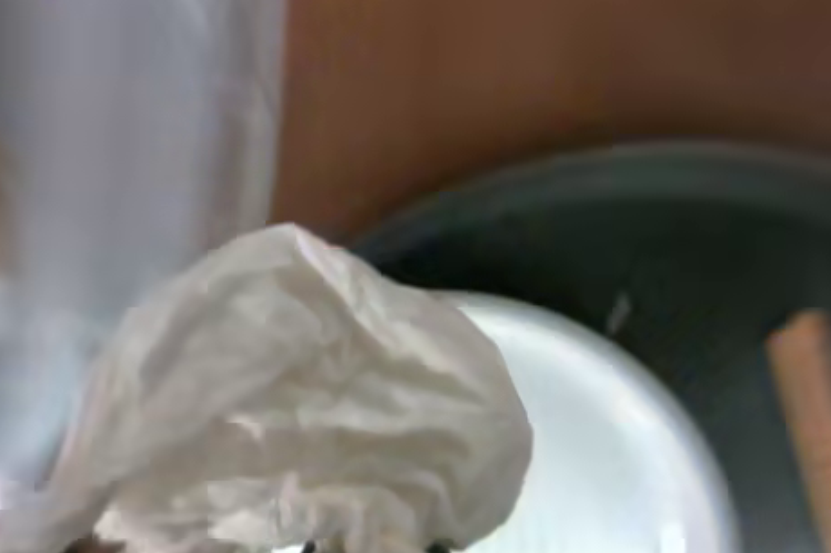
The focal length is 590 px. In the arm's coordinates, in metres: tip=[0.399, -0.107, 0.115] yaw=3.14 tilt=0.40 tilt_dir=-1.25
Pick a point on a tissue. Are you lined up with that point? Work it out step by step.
Tissue: at (291, 411)
Going straight down, the gripper lands at: (423, 354)
Gap right in the picture ~ -0.016 m
Gap up in the picture ~ 0.012 m (measured in the arm's xy plane; from this camera angle, the point appears below the landing spot)
Picture right, in the arm's axes = (cos(yaw), sin(yaw)) = (cos(3.14), sin(3.14)) = (-1.000, 0.002)
Picture up, in the arm's axes = (-sin(yaw), cos(yaw)) = (-0.002, -1.000)
Move = gap right * picture right + gap up * picture up = -0.016 * (-1.000, 0.002) + 0.012 * (-0.002, -1.000) = (0.016, -0.012) m
New position = tip + move = (0.399, -0.107) + (0.016, -0.012) = (0.415, -0.119) m
Length of the move = sqrt(0.016**2 + (-0.012)**2) = 0.02000 m
Lined up (within 0.02 m)? 0.02000 >= 0.02, so no
